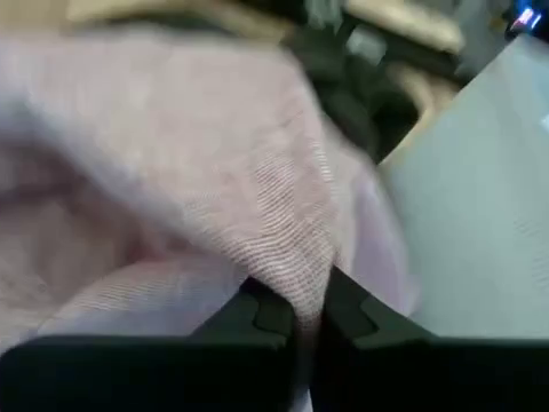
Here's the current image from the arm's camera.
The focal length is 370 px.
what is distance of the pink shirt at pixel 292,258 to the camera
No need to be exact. around 8 cm
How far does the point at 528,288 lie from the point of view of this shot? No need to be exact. around 23 cm
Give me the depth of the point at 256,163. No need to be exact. around 10 cm
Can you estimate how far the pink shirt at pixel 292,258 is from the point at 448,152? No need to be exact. around 26 cm
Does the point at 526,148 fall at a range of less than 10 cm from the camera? no
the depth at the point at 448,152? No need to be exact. around 30 cm
